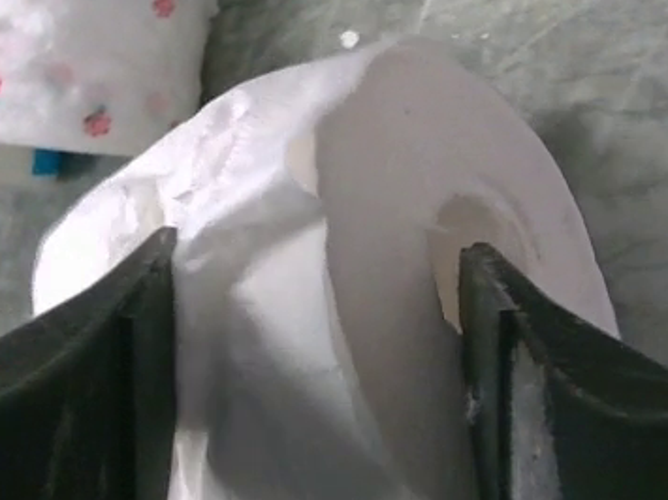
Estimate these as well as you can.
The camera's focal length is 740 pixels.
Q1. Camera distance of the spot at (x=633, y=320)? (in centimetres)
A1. The camera is separated from the spot at (x=633, y=320) by 19.2 cm.

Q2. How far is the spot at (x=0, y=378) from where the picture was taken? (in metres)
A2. The estimated depth of the spot at (x=0, y=378) from the camera is 0.078 m.

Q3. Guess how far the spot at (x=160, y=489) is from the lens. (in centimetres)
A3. From the viewpoint of this photo, the spot at (x=160, y=489) is 9.7 cm away.

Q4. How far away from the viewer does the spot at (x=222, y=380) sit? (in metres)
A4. The spot at (x=222, y=380) has a depth from the camera of 0.124 m.

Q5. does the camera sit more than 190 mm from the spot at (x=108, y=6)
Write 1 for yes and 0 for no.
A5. 1

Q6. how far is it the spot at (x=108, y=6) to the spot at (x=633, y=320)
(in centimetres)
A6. The actual distance between the spot at (x=108, y=6) and the spot at (x=633, y=320) is close to 19.1 cm.

